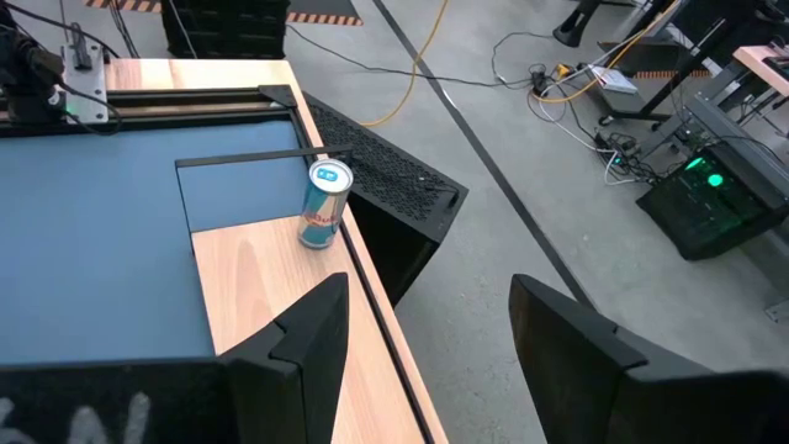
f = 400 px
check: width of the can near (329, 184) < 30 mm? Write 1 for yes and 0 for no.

0

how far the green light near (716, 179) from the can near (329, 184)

243.2 cm

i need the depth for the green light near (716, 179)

211.5 cm

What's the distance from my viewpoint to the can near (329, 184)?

47.1 cm

